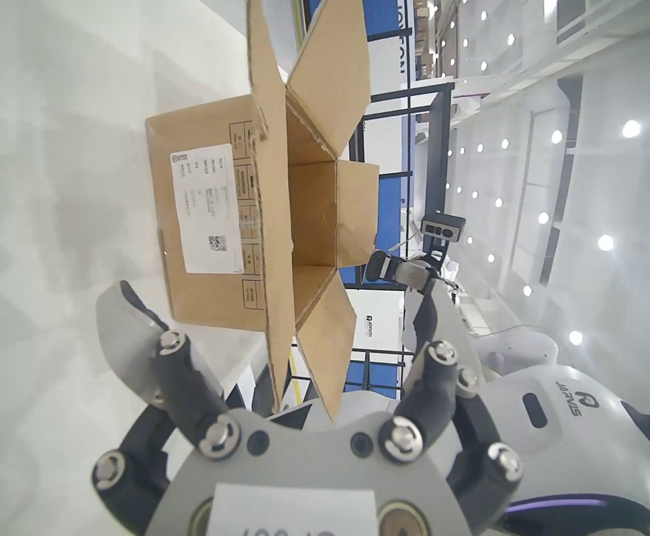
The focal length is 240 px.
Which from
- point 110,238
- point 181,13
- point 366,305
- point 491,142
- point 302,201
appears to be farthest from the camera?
point 491,142

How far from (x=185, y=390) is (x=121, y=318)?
3.5cm

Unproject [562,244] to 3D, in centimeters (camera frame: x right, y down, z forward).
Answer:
(457.0, -50.7, 413.5)

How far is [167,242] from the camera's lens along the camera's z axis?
269mm

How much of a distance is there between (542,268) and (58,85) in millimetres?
6410

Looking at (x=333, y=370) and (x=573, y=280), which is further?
(x=573, y=280)

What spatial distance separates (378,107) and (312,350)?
3085mm

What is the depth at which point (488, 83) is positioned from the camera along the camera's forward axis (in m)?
4.201

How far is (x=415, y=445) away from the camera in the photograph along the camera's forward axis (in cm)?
5.4

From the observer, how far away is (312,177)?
0.452 m

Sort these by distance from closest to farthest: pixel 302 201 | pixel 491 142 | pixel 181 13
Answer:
pixel 181 13, pixel 302 201, pixel 491 142

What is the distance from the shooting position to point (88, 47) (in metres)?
0.187

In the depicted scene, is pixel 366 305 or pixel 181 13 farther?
pixel 366 305

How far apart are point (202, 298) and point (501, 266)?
267.79 inches

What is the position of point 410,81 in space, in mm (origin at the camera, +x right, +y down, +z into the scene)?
(1039, -1989, 2443)

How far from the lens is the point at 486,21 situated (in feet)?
12.822

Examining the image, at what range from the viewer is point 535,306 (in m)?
4.746

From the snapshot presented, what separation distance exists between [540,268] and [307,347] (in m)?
6.176

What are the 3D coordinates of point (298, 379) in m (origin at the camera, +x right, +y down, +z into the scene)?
(-0.110, 0.998, 2.243)

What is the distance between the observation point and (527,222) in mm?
4666

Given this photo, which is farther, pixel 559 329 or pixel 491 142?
pixel 491 142

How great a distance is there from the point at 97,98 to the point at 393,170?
310.9 centimetres

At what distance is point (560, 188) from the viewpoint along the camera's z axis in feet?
13.007
